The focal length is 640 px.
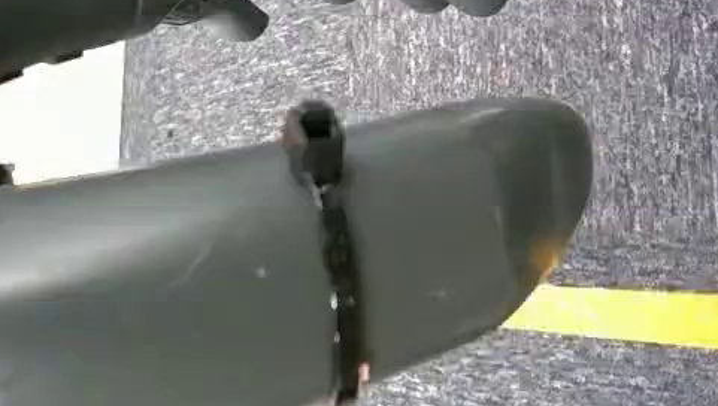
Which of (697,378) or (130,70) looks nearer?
(697,378)

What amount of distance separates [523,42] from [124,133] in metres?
0.603

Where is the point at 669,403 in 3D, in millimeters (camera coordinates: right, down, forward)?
(214, 138, 452)

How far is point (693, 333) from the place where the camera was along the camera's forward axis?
0.441m

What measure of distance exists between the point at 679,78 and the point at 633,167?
2.71 inches

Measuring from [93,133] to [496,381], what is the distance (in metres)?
0.619

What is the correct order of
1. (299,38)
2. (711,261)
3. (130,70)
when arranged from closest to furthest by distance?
(711,261)
(299,38)
(130,70)

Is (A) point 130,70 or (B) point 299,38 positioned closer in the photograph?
(B) point 299,38

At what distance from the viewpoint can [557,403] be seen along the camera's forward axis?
0.507 m

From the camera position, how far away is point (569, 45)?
48.1 centimetres

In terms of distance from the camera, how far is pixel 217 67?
77.1cm

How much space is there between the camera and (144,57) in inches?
35.06

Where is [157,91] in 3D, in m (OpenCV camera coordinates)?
(-0.279, -0.154, 0.869)

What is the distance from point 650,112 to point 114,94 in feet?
2.299

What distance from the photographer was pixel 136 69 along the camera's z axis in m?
0.894

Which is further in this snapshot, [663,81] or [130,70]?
[130,70]

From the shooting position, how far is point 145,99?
89.0cm

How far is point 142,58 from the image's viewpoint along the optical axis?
89.4 centimetres

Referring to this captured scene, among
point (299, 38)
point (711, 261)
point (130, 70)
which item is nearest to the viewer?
point (711, 261)

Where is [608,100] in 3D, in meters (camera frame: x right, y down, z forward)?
(0.182, -0.075, 0.466)

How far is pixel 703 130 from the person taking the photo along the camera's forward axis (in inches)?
16.87

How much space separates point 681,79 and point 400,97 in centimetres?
23.5

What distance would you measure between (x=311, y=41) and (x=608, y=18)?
302 mm
